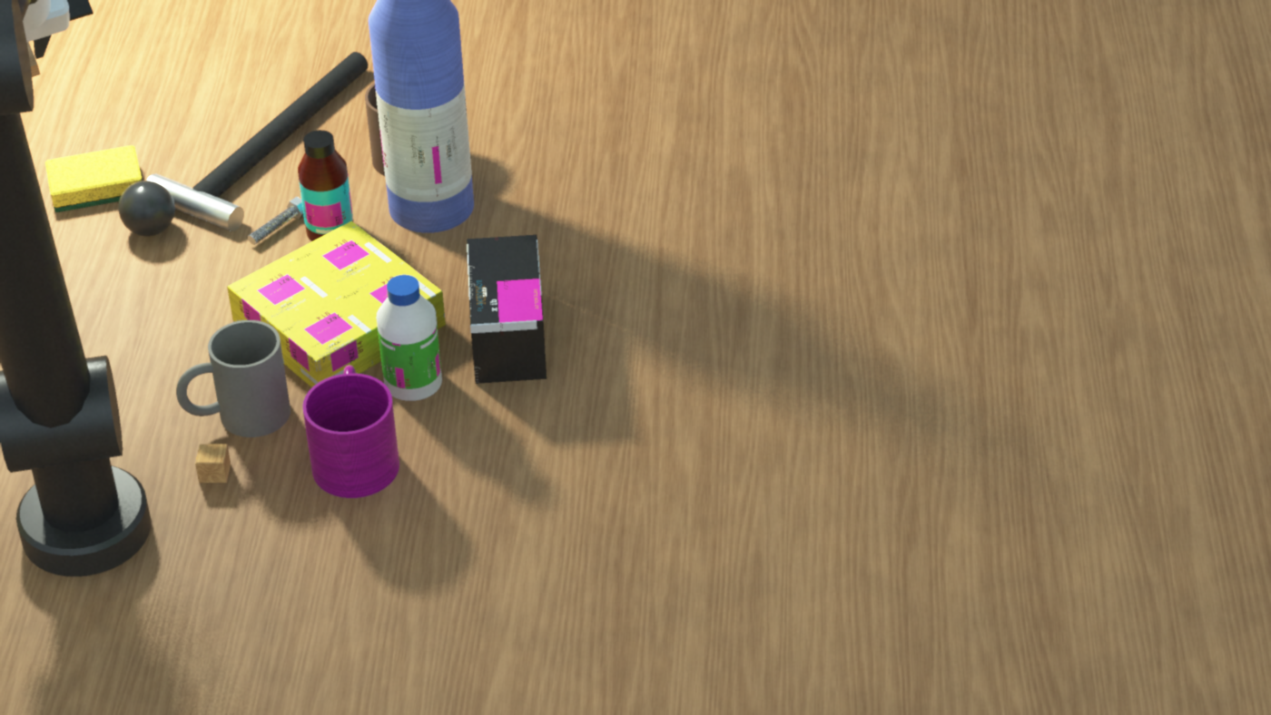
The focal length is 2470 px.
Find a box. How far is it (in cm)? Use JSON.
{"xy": [506, 308], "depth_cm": 231.5}
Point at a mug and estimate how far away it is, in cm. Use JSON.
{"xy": [243, 379], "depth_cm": 225.2}
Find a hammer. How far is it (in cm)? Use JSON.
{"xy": [258, 149], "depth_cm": 259.7}
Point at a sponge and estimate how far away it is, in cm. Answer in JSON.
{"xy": [92, 178], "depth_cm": 255.8}
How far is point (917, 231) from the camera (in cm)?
250.7
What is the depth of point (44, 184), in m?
2.593
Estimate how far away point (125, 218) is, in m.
2.495
